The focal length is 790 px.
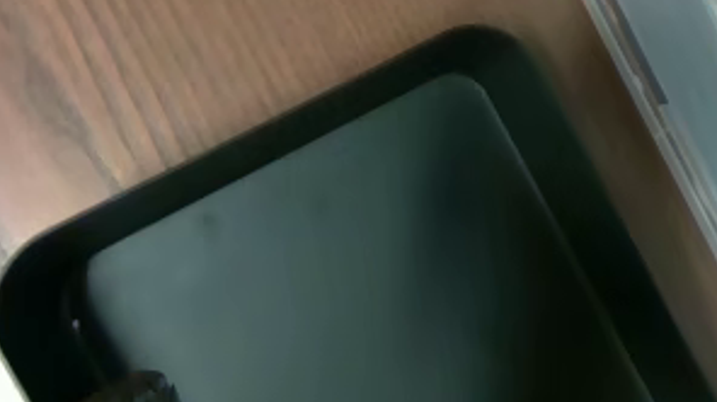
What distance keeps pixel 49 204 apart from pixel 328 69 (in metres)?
0.105

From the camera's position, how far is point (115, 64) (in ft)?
0.972

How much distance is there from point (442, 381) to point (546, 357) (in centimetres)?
4.2

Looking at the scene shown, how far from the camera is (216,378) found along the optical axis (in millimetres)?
294

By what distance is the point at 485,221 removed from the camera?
0.306 meters

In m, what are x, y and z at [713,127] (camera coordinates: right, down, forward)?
(0.141, -0.029, 0.293)

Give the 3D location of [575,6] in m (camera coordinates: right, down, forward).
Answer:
(0.090, -0.082, 0.316)

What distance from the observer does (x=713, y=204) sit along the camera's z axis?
31.2 cm

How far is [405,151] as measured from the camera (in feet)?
0.996

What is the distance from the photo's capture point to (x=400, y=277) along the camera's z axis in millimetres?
302

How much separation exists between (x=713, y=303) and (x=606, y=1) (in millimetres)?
137

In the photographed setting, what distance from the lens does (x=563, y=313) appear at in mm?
309

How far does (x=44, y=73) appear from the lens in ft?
0.964

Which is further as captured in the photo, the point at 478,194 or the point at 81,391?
the point at 478,194

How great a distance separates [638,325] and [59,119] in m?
0.227

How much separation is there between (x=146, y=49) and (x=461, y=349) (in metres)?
0.159

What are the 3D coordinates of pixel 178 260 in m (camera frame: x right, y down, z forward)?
(-0.060, 0.020, 0.294)

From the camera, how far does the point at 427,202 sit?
30.4 cm

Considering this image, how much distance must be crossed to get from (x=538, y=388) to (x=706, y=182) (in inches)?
4.31
